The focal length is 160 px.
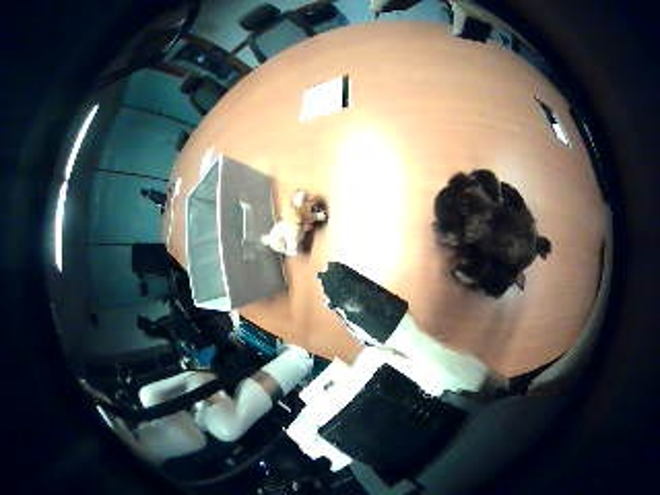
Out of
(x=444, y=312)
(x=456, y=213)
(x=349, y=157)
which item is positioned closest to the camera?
(x=456, y=213)

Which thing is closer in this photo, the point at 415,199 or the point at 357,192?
the point at 415,199

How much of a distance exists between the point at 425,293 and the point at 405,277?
49 millimetres

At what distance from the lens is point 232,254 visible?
261mm

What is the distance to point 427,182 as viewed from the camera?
0.781ft

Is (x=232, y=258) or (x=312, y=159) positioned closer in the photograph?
(x=232, y=258)

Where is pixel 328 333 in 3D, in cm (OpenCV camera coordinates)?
(0.6, 20.7, 32.7)

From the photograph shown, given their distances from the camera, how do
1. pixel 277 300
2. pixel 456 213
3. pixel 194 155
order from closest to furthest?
pixel 456 213 → pixel 277 300 → pixel 194 155

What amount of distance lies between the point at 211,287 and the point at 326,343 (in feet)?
1.19

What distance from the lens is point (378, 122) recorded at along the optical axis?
0.899ft

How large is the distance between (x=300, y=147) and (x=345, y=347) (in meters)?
0.51

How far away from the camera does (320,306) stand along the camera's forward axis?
1.104ft

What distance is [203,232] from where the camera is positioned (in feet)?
1.31

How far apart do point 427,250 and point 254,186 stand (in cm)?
39.8

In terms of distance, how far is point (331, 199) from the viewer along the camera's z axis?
12.81 inches

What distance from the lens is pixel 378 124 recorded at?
0.27 meters

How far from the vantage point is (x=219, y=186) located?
0.26 meters

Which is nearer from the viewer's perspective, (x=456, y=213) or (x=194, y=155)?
(x=456, y=213)

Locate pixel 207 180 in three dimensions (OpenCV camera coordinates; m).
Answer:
(-0.314, -0.166, 0.327)

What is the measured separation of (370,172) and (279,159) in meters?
0.27

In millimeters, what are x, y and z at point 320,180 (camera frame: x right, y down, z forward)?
(-13, -143, 337)

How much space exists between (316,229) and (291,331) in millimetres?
276

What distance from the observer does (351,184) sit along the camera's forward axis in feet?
1.00
